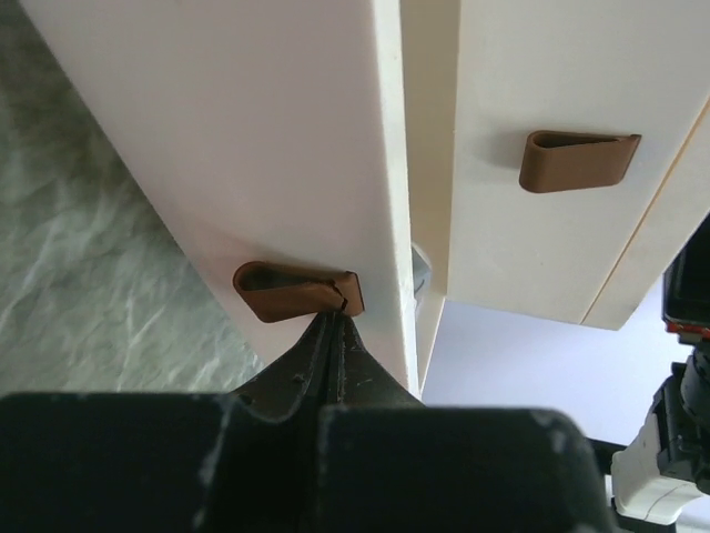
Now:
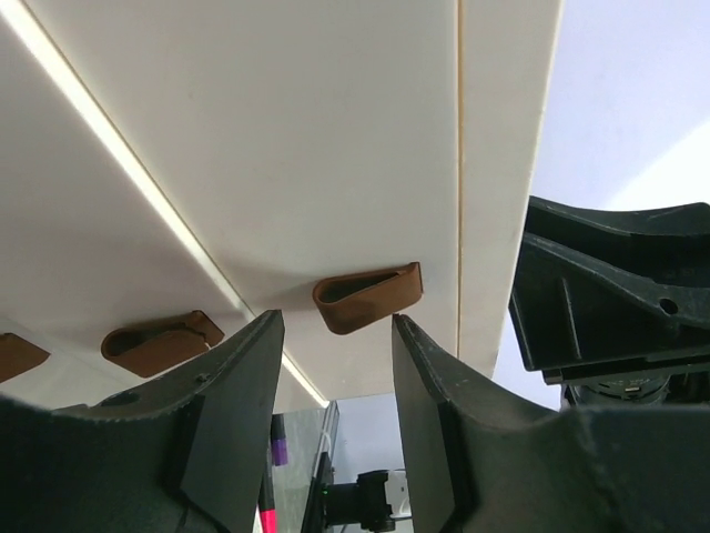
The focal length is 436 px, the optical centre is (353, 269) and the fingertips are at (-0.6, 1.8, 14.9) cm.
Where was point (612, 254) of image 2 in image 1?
out of view
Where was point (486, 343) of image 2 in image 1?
[642, 276]
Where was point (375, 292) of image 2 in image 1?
[588, 152]
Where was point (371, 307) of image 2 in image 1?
[575, 169]
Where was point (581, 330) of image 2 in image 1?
out of view
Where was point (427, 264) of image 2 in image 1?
[647, 142]
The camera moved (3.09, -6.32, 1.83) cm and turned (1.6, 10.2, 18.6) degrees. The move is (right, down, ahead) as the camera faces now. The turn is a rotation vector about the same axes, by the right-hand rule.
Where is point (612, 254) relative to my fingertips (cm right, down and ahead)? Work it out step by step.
Same point in image 1: out of view, so can't triangulate
Depth ≈ 20.9 cm
Right of the camera ≈ 12.6 cm
Down from the camera ≈ -0.7 cm
Offset = (right, down, depth) - fingertips = (12.6, -0.7, 20.9) - (-0.6, 1.8, 14.9) = (13.2, -2.5, 6.0) cm
If I closed now, would that point be between the fingertips? no
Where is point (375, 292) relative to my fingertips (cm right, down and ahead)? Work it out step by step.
Same point in image 1: (588, 152)
Lens distortion: small
With the camera's turn undone = (588, 152) rotated by (-1.6, -10.2, -18.6) degrees = (453, 120)
Disparity in y = 120 - 292 = -172 px
Pixels from centre = 120 - 269 = -149 px
Depth = (focal length * move down - pixels from centre * move ahead) / disparity = (436 * (-6.32) - (-149) * 1.83) / (-172) = (-2755.52 - (-272.67)) / (-172) = -2482.85 / (-172) = 14.4 cm
Right of the camera = (x - centre x) * depth / focal length = (375 - 353) * 14.4 / 436 = 0.7 cm
Down from the camera = (y - centre y) * depth / focal length = (292 - 269) * 14.4 / 436 = 0.8 cm
Offset = (right, down, depth) - fingertips = (0.7, 0.8, 14.4) - (-0.6, 1.8, 14.9) = (1.3, -1.0, -0.5) cm
If I closed now, would that point be between the fingertips? maybe
